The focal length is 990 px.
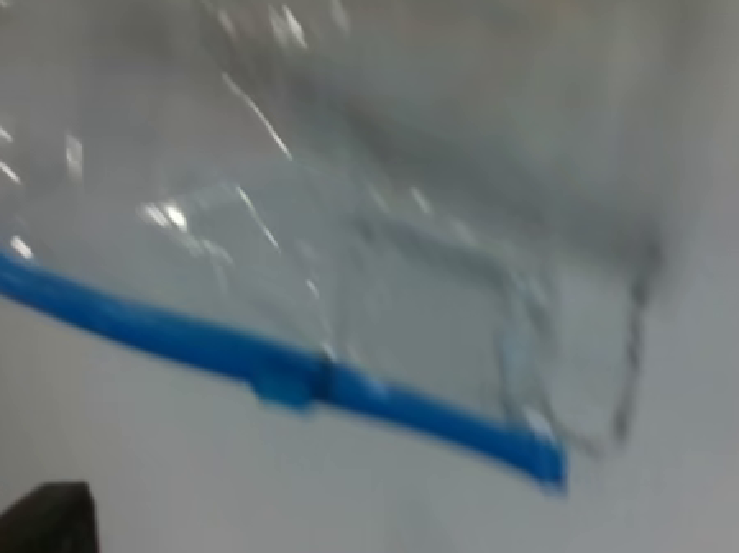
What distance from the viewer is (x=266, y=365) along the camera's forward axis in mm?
212

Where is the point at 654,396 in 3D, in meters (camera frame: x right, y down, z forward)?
(0.047, 0.020, 0.161)

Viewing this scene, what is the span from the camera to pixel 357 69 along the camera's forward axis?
188mm

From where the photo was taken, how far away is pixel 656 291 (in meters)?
0.160

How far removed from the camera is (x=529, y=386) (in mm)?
176

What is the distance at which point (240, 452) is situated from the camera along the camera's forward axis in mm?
219

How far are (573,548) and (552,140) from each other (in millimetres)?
71

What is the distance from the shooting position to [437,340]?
0.186 m

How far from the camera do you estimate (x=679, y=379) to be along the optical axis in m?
0.158

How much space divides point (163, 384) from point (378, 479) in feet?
0.208

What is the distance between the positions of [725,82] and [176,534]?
15.8 cm

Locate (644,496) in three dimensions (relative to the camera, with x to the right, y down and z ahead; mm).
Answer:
(46, 37, 163)

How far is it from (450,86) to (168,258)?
84 mm

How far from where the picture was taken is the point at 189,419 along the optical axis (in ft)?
0.747

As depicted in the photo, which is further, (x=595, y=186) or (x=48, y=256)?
(x=48, y=256)

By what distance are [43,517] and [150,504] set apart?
0.138 meters

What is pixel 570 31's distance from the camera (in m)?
0.164

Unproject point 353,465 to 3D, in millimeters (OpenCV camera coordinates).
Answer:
(-3, 38, 200)

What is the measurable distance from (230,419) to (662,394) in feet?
0.326

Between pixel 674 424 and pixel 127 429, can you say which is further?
pixel 127 429
